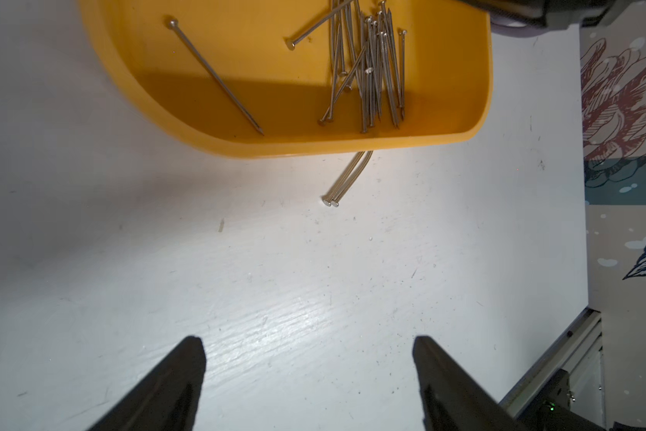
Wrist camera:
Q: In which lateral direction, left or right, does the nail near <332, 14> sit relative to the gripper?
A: Right.
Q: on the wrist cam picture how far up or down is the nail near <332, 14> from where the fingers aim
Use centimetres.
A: 11.7 centimeters up.
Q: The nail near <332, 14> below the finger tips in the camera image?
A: No.
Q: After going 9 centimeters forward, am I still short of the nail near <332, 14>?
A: Yes.
